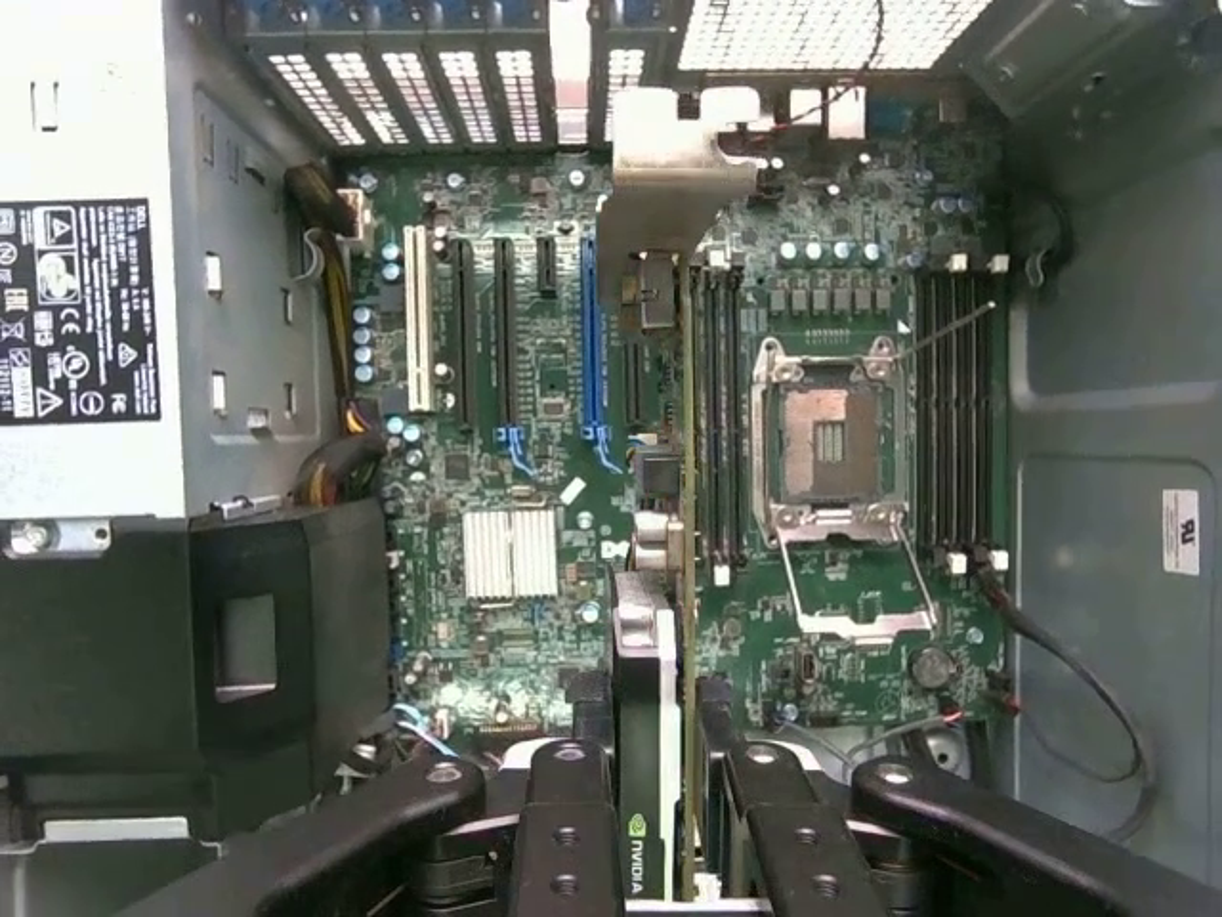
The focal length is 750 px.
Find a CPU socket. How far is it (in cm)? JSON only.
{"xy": [829, 415], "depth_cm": 36.9}
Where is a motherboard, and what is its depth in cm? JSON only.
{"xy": [850, 306], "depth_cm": 36.8}
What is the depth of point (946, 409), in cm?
37.0
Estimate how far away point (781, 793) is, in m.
0.100
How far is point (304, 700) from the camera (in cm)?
25.1
